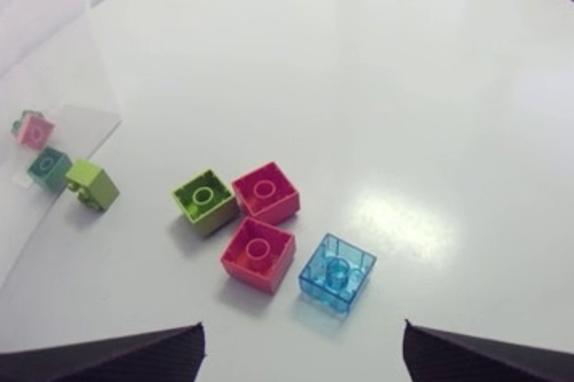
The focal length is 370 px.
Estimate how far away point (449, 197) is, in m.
0.242
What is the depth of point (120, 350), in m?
0.066
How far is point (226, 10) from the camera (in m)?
0.403
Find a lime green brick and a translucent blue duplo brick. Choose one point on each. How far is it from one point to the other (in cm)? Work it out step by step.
Lime green brick: pixel (205, 199), depth ≈ 23.3 cm
Translucent blue duplo brick: pixel (341, 265), depth ≈ 19.9 cm
Difference across the image ≈ 9.4 cm
Depth difference = 23.3 - 19.9 = 3.4 cm
Distance = √(difference across the image² + depth difference²) = √(9.4² + 3.4²) = 10.0 cm
